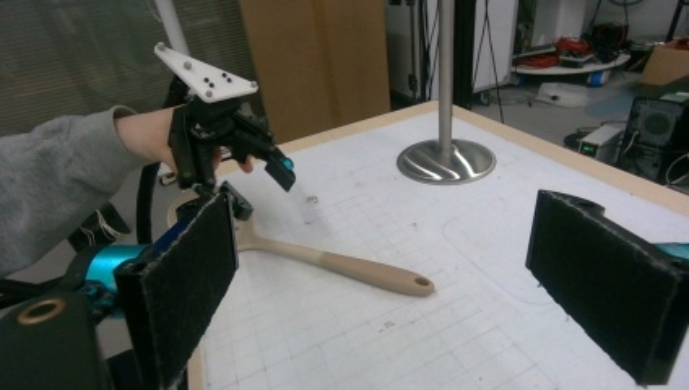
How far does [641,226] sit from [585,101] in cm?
263.9

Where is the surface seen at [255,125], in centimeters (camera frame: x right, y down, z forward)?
(-10.0, -7.7, 40.0)

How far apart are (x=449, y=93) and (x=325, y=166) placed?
223 millimetres

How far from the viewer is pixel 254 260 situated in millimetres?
411

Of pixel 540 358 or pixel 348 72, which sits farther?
pixel 348 72

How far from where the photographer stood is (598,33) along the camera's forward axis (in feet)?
9.760

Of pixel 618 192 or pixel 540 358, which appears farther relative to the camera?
pixel 618 192

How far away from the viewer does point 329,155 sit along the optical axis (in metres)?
0.625

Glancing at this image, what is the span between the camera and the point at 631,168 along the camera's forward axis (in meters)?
1.550

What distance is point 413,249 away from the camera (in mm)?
390

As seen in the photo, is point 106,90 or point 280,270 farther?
point 106,90

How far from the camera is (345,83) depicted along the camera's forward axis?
6.974 feet

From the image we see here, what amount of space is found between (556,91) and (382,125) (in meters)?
2.518

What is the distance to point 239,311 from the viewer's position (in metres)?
0.349

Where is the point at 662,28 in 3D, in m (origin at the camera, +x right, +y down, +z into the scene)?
(2.612, -1.364, 2.893)

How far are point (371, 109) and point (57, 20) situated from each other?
210.6 cm

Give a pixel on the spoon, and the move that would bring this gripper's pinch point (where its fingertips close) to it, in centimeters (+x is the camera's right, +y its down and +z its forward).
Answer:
(350,267), offset (-0.3, 6.8, 25.0)

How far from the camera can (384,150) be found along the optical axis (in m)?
0.610
